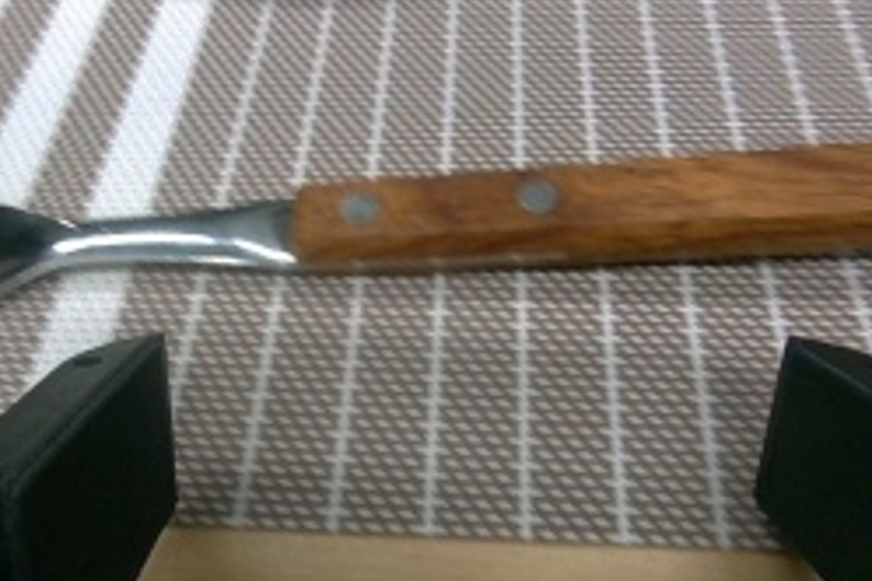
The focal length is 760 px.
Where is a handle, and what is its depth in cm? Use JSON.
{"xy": [796, 201], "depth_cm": 10.8}
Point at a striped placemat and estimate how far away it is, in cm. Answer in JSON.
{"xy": [99, 71], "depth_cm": 14.8}
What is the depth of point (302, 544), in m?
0.100
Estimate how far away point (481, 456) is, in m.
0.104
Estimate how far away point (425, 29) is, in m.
0.149
